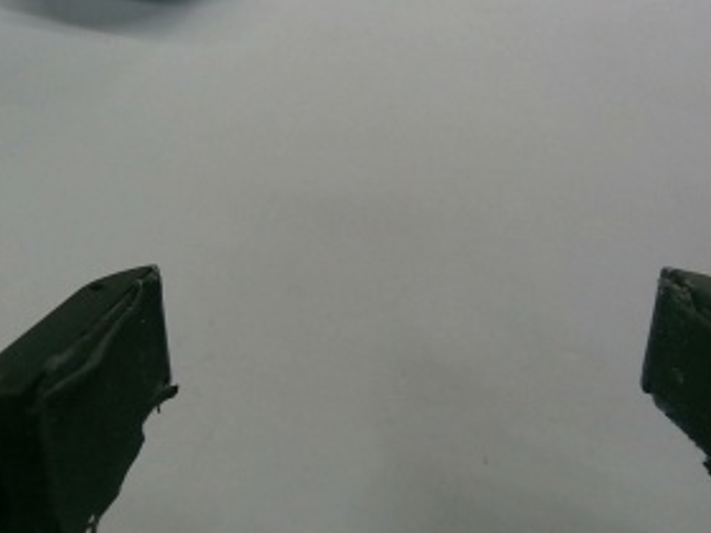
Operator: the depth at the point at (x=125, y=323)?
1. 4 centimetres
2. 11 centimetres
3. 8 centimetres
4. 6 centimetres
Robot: 3
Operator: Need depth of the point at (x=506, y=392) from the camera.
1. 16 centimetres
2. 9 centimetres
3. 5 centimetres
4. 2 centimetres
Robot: 1
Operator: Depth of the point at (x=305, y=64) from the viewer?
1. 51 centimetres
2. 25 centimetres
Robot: 2
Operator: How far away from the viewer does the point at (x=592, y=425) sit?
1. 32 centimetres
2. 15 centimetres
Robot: 2
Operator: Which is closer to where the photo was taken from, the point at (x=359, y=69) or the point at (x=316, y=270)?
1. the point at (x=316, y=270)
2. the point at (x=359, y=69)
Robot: 1
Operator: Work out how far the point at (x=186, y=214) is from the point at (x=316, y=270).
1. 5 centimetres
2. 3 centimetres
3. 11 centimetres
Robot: 1
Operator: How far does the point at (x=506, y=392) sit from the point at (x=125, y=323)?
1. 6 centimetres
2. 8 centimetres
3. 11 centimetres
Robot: 3
